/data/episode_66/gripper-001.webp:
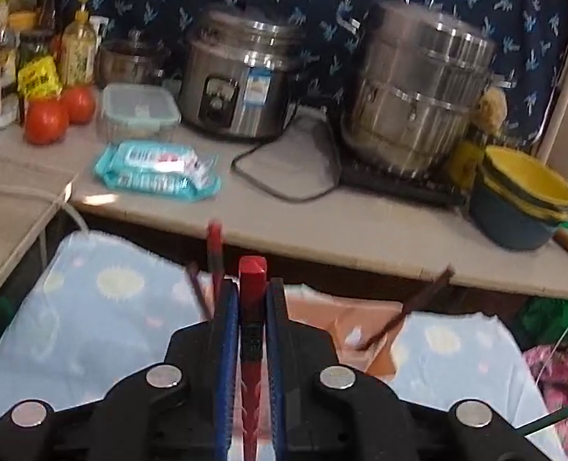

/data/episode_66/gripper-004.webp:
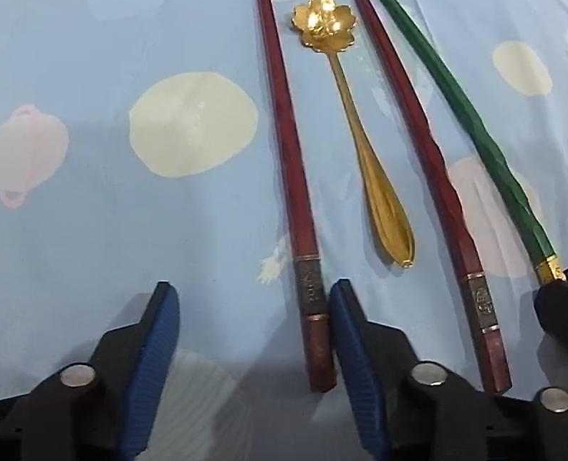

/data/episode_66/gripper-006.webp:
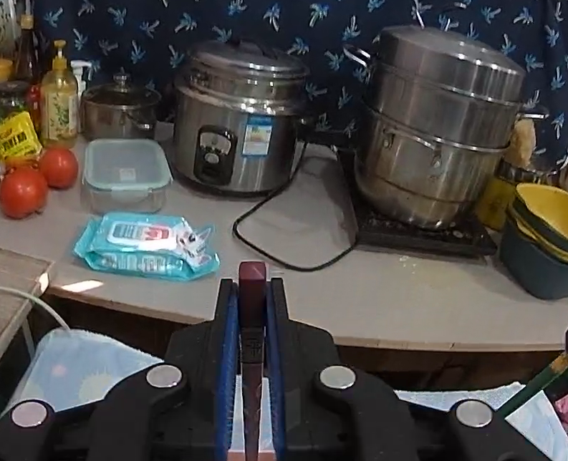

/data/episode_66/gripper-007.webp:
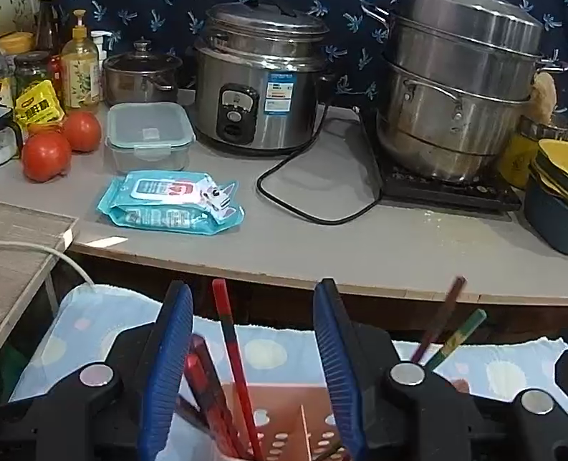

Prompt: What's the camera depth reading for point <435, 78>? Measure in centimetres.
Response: The z-distance from the camera to point <435, 78> is 64.2 cm.

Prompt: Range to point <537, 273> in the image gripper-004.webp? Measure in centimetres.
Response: The camera depth at point <537, 273> in the image gripper-004.webp is 13.8 cm.

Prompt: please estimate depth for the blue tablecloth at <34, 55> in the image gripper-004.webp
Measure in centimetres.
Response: The camera is separated from the blue tablecloth at <34, 55> in the image gripper-004.webp by 15.8 cm.

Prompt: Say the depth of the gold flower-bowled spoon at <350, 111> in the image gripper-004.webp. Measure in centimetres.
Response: The gold flower-bowled spoon at <350, 111> in the image gripper-004.webp lies at roughly 15.9 cm from the camera.

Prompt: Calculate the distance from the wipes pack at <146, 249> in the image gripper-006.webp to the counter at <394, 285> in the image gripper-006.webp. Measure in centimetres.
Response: Between the wipes pack at <146, 249> in the image gripper-006.webp and the counter at <394, 285> in the image gripper-006.webp, the distance is 38.1 cm.

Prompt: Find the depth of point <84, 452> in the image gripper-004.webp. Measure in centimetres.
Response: The camera depth at point <84, 452> in the image gripper-004.webp is 6.4 cm.

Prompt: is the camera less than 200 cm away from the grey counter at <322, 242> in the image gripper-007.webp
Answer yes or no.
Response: yes

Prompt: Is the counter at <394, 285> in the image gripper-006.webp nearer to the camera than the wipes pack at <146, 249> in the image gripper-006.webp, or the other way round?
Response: Checking the wipes pack at <146, 249> in the image gripper-006.webp against the counter at <394, 285> in the image gripper-006.webp, the one with less depth is the wipes pack.

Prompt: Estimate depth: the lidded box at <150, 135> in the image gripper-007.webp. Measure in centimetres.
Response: Relative to the camera, the lidded box at <150, 135> in the image gripper-007.webp sits at a depth of 68.8 cm.

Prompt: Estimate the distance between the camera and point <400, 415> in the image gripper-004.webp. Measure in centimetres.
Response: The range from the camera to point <400, 415> in the image gripper-004.webp is 7.6 cm.

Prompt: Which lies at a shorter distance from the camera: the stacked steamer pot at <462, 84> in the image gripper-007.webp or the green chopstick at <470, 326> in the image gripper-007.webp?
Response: Checking the stacked steamer pot at <462, 84> in the image gripper-007.webp against the green chopstick at <470, 326> in the image gripper-007.webp, the one with less depth is the green chopstick.

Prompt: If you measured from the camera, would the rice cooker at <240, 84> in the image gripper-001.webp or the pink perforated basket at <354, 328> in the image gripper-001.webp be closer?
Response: The nearer to the camera, of the rice cooker at <240, 84> in the image gripper-001.webp and the pink perforated basket at <354, 328> in the image gripper-001.webp, is the pink perforated basket.

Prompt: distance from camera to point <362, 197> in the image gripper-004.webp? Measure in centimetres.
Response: The image puts point <362, 197> in the image gripper-004.webp at a depth of 14.5 cm.

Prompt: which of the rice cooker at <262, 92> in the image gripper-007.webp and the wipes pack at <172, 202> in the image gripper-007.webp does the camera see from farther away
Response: Of the two, the rice cooker at <262, 92> in the image gripper-007.webp and the wipes pack at <172, 202> in the image gripper-007.webp, the farther is the rice cooker.

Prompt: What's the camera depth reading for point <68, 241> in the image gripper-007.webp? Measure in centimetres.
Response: Measured from the camera, point <68, 241> in the image gripper-007.webp is 51.9 cm away.

